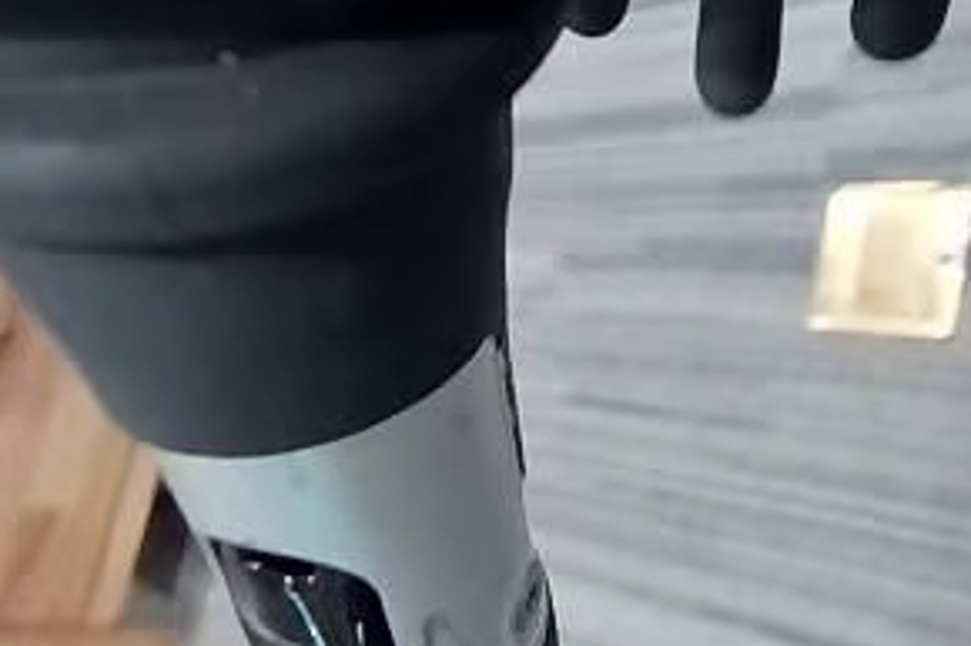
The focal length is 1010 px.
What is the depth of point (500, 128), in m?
0.064
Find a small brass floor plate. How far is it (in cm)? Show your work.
Location: (895, 235)
Edge pixels: (881, 334), (905, 181)
Size in the image = sqrt((905 - 881)**2 + (334 - 181)**2) = 155 px
Actual size ~ 11.0 cm
Distance = focal length * actual size / size in the image = 1010 * 11.0 / 155 = 71.7 cm
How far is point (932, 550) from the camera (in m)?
0.634
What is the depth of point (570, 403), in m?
0.865
